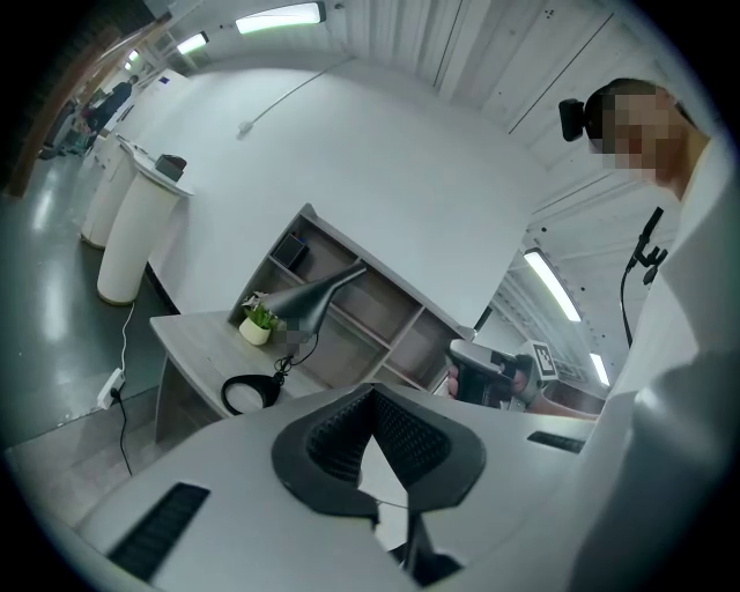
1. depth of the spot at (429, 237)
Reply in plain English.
The spot at (429, 237) sits 81.4 centimeters from the camera.
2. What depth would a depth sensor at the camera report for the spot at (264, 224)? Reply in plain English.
The range from the camera to the spot at (264, 224) is 81.2 centimeters.
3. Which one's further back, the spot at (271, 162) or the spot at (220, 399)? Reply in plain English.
Between the spot at (271, 162) and the spot at (220, 399), the one lying at greater depth is the spot at (271, 162).
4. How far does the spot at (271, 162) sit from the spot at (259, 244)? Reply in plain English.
The segment joining the spot at (259, 244) and the spot at (271, 162) has a length of 53.7 centimeters.
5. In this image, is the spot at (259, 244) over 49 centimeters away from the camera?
Yep.
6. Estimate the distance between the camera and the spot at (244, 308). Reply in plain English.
The distance between the lens and the spot at (244, 308) is 63.3 centimeters.
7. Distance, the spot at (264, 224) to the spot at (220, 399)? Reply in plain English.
The spot at (264, 224) and the spot at (220, 399) sit about 83.2 centimeters from each other.
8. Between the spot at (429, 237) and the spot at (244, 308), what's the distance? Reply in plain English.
distance from the spot at (429, 237) to the spot at (244, 308) is roughly 90.1 centimeters
